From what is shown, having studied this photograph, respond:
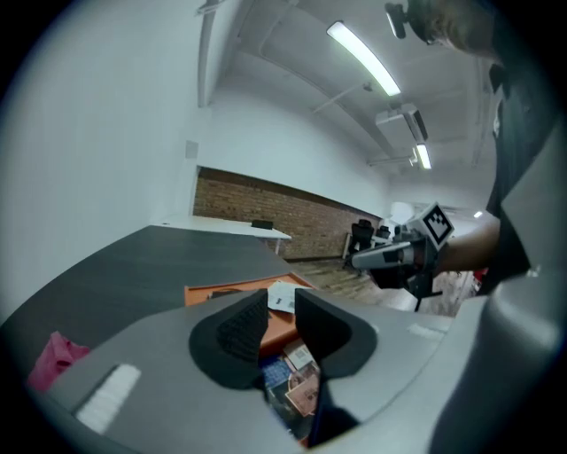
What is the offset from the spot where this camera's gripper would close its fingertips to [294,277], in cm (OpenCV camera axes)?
(2.6, 7.3, 20.5)

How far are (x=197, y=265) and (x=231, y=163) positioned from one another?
62.26 inches

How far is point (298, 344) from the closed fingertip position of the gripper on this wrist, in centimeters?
17.1

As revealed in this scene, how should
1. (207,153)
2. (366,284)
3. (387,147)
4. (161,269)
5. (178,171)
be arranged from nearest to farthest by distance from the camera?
1. (161,269)
2. (178,171)
3. (207,153)
4. (366,284)
5. (387,147)

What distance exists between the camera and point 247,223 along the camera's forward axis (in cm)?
165.7

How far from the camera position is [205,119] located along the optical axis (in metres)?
1.24

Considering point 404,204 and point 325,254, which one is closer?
point 325,254

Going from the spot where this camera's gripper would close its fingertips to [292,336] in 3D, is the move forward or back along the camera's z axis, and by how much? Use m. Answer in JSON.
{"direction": "forward", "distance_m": 0.060}

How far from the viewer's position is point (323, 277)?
2131mm

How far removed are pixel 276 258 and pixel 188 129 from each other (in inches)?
61.53

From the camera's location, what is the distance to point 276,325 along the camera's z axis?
170 mm

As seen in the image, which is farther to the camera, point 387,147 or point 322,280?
point 387,147

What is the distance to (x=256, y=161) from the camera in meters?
1.75

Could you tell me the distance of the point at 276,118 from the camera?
1.73 m

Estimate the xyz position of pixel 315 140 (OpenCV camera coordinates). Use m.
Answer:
(0.634, -1.546, 2.124)

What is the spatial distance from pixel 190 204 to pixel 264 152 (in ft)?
4.01

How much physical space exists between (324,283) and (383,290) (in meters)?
1.05

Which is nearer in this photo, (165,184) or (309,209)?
(165,184)

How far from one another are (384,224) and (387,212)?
1.511 feet

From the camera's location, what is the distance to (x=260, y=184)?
1978 millimetres

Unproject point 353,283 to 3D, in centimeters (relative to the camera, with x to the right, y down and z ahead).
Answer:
(122.2, 96.0, 199.7)

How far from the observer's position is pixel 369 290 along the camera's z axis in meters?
1.78

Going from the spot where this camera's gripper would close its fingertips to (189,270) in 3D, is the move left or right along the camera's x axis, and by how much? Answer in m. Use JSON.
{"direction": "left", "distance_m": 0.297}

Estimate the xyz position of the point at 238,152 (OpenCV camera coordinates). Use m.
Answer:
(-0.558, -0.984, 1.617)

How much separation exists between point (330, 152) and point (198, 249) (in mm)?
2695

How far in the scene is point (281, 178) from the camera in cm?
198.7

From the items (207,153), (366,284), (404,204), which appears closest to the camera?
(207,153)
